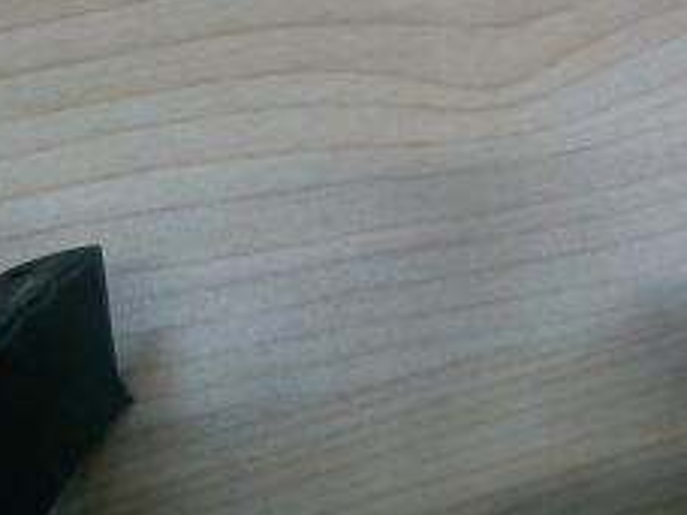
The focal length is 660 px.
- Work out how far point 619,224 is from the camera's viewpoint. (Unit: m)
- roughly 0.108 m
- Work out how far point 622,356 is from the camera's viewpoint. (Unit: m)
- roughly 0.099 m
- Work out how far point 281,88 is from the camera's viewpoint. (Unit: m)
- roughly 0.121 m
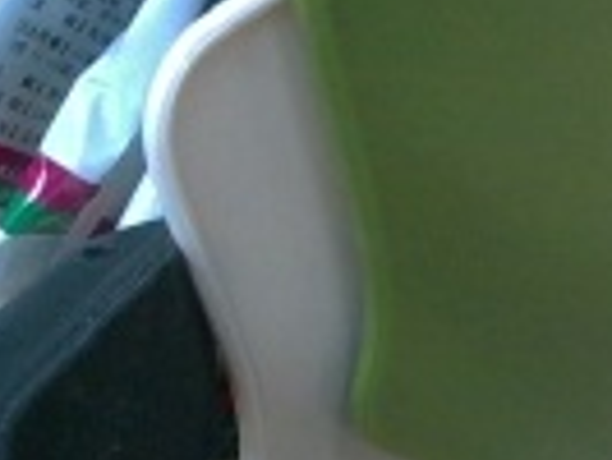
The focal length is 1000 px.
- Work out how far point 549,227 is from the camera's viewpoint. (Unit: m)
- roughly 0.123 m
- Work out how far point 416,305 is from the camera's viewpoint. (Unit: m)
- roughly 0.111 m
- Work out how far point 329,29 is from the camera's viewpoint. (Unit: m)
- roughly 0.087 m
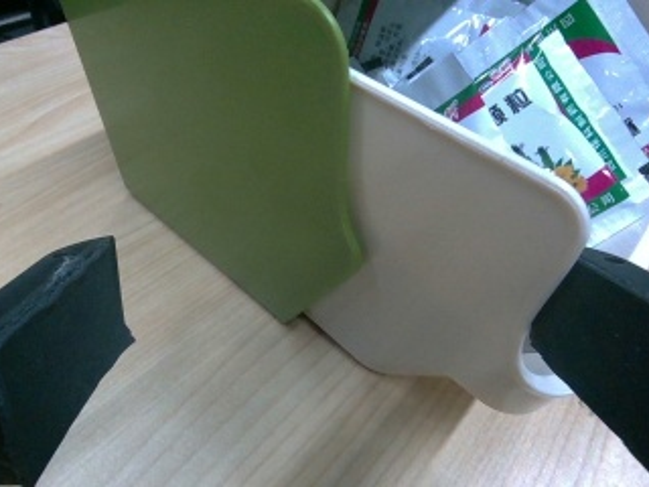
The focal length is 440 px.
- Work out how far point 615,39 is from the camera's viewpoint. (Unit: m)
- roughly 0.165 m
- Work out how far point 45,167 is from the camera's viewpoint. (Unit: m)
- roughly 0.239 m
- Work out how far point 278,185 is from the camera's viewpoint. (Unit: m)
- roughly 0.128 m
